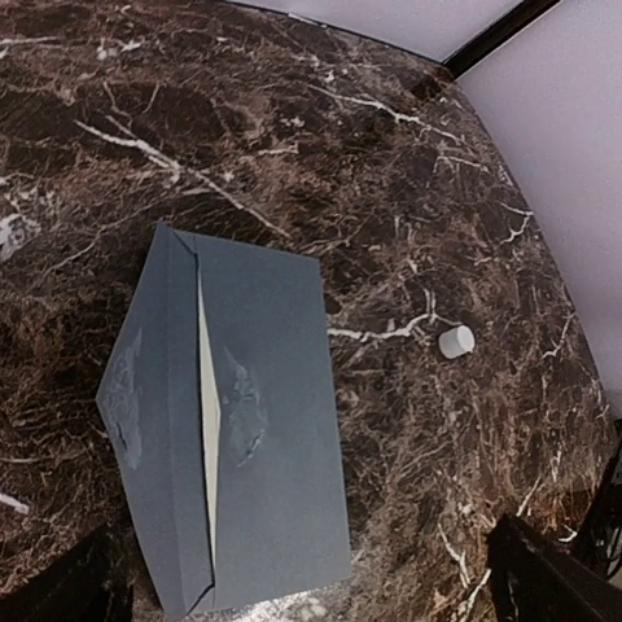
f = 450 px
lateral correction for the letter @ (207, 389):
Left.
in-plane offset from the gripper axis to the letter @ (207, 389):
Left by 54 mm, then down by 50 mm.
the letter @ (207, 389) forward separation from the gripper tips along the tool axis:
141 mm.
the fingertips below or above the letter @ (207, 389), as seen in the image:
Below.
